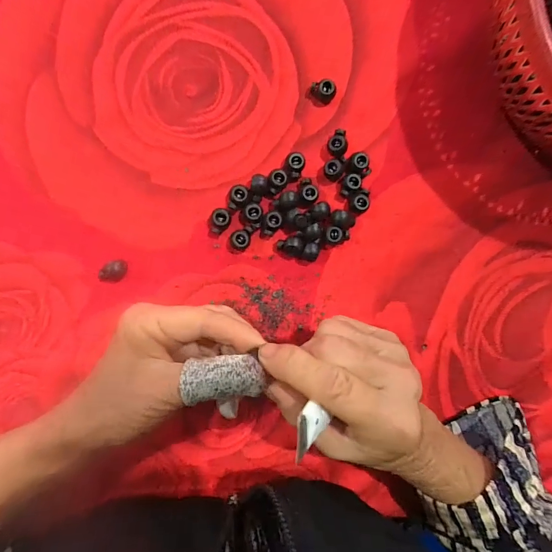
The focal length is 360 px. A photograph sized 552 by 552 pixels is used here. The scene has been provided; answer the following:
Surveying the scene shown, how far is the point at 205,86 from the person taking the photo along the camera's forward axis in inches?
10.35

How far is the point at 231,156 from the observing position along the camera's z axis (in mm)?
269

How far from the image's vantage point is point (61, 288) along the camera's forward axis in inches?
10.00

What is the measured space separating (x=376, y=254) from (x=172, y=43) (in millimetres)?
218

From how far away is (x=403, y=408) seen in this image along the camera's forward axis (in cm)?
17.3

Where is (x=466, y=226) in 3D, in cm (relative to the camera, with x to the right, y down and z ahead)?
(15.6, -4.0, 29.2)

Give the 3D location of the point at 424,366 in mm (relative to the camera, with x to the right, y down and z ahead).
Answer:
(121, 73, 289)

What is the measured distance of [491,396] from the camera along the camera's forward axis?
0.293 m

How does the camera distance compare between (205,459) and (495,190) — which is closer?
(205,459)

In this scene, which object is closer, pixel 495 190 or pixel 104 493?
pixel 104 493

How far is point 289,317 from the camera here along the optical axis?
27.7 cm

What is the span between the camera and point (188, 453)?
26.6 centimetres

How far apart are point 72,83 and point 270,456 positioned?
30.4 cm

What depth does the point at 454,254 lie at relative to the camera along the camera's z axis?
290 millimetres

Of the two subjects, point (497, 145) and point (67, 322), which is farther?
point (497, 145)

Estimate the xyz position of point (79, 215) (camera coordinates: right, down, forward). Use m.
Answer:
(-0.140, -0.043, 0.253)

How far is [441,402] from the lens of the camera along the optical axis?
291 millimetres

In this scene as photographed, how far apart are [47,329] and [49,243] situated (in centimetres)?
6.1

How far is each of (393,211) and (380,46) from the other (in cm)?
12.8

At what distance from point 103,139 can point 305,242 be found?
0.162 m

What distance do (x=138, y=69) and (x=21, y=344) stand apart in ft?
0.694
